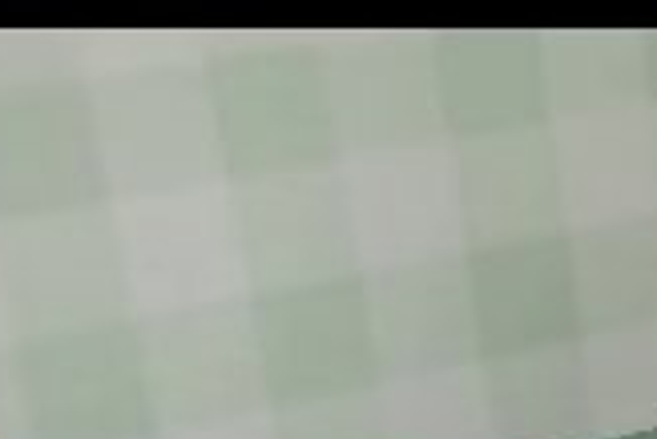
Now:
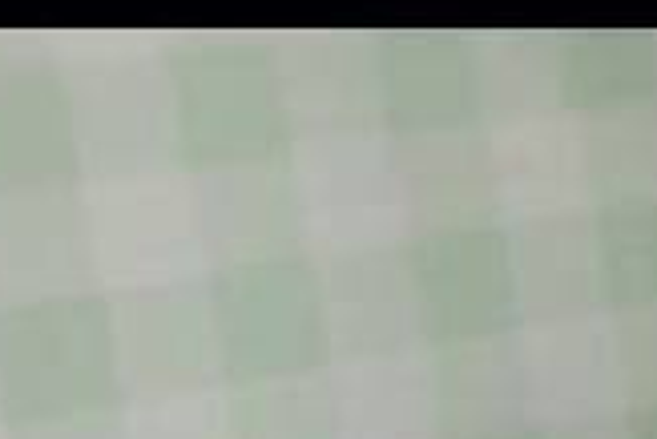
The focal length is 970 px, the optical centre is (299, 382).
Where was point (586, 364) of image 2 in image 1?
[614, 171]
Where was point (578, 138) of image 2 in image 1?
out of view
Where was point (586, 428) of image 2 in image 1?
[610, 241]
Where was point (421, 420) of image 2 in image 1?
[434, 232]
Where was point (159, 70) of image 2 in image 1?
out of view
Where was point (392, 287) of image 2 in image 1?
[405, 85]
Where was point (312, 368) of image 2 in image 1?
[317, 175]
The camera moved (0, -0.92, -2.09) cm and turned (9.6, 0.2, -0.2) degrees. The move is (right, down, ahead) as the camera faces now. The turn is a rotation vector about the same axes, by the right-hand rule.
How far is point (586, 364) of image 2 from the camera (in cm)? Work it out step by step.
Same point in image 1: (614, 171)
Lens distortion: small
Corrected for the turn = (614, 171) rotated by (-9.6, -0.2, 0.2) degrees = (604, 338)
Disparity in y = 338 - 364 = -26 px
Pixels from centre = 338 - 382 = -44 px
Depth = (focal length · move down - pixels from centre · move ahead) / disparity = (970 · (-0.92) - (-44) · (-2.09)) / (-26) = (-892.4 - 91.96) / (-26) = -984.36 / (-26) = 37.9 cm
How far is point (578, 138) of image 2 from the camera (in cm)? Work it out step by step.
Same point in image 1: out of view, so can't triangulate
Depth by eye ≈ 38.1 cm
